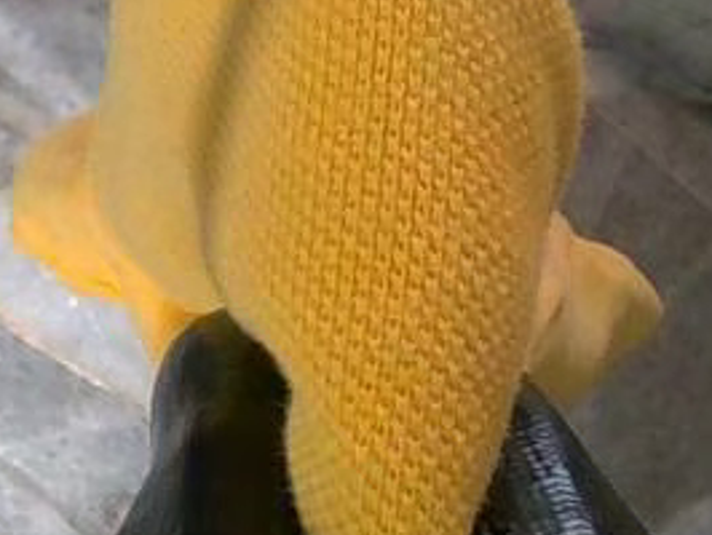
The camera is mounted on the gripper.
- the surface at (317,38) depth estimate (m): 0.064
- the surface at (357,14) camera distance (m): 0.063
- depth of the surface at (525,191) (m): 0.065
- the surface at (555,137) camera depth (m): 0.069
- sensor-to-surface at (448,52) distance (m): 0.063
- the surface at (285,517) range from camera (m): 0.061
- the surface at (365,17) depth estimate (m): 0.063
- the surface at (285,517) to the surface at (317,38) straight line (m): 0.028
